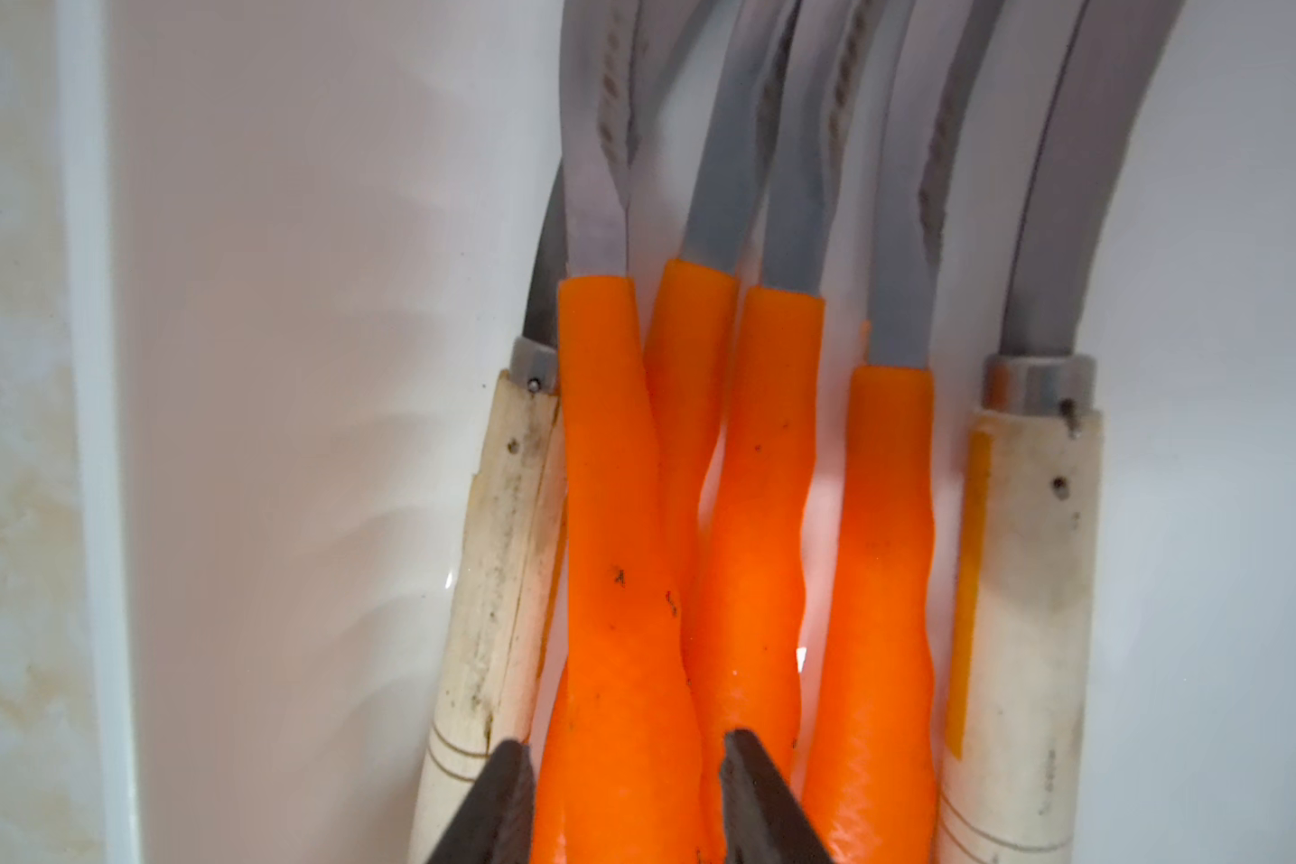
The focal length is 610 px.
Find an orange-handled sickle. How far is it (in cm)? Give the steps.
Position in the image: (868, 775)
Endpoints: (824, 664), (932, 669)
Span in the image = √((932 - 824)² + (669 - 664)²) = 108 px
Physical span ≈ 2.1 cm
Distance from the camera = focal length · physical span / span in the image = 610 · 2.1 / 108 = 11.9 cm
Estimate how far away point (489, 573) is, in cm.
13.0
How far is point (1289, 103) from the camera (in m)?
0.106
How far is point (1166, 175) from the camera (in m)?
0.111
